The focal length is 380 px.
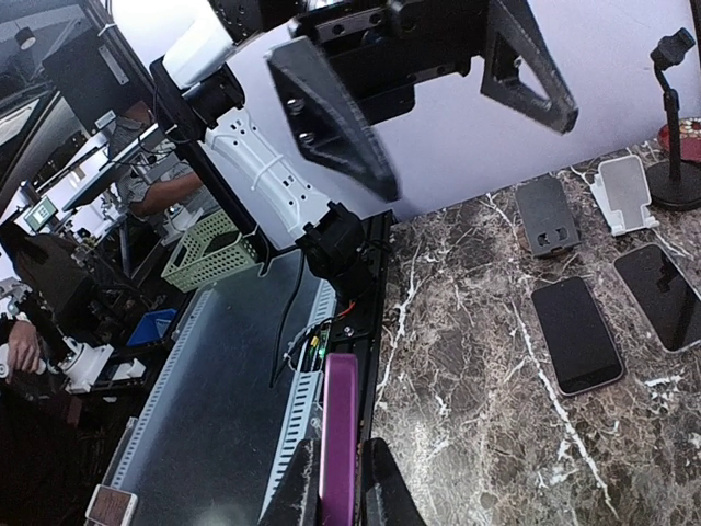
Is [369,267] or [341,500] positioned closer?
[341,500]

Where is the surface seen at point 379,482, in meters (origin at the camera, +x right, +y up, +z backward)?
(0.008, -0.047, -0.071)

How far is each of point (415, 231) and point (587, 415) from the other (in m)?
0.43

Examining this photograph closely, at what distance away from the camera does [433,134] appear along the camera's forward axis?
61.7cm

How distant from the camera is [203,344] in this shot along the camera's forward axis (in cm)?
70.9

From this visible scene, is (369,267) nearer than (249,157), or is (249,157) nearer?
(249,157)

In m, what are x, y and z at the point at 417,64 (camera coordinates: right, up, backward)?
(0.042, 0.109, -0.182)

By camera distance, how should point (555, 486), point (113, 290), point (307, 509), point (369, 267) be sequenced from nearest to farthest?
1. point (307, 509)
2. point (555, 486)
3. point (369, 267)
4. point (113, 290)

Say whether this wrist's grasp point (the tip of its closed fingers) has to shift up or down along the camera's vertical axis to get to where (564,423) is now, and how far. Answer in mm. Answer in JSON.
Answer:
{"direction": "down", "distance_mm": 98}

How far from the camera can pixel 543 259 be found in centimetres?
44.8

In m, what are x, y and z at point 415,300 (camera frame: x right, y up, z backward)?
(0.106, -0.051, -0.519)

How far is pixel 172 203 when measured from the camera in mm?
1234

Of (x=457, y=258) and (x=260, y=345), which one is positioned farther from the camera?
(x=260, y=345)

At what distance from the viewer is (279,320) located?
64.2cm

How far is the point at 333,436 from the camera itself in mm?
78

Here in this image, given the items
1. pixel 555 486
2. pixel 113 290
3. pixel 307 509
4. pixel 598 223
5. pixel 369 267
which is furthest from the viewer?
pixel 113 290

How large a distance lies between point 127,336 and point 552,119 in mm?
3229

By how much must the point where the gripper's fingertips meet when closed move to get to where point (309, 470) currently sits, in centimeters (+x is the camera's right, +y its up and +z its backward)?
(-0.7, 0.6, 1.9)

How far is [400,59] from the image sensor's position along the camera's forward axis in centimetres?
17.8

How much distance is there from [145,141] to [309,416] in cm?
70.7

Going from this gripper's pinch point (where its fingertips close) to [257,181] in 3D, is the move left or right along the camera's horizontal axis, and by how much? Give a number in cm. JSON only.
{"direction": "left", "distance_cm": 10.8}

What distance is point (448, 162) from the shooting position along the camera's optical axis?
0.65 meters

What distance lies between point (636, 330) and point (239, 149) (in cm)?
51.6

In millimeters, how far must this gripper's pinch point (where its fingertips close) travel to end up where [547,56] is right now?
174

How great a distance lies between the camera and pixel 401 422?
385mm

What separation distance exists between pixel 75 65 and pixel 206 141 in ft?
1.72

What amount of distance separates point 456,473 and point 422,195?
1.683 ft
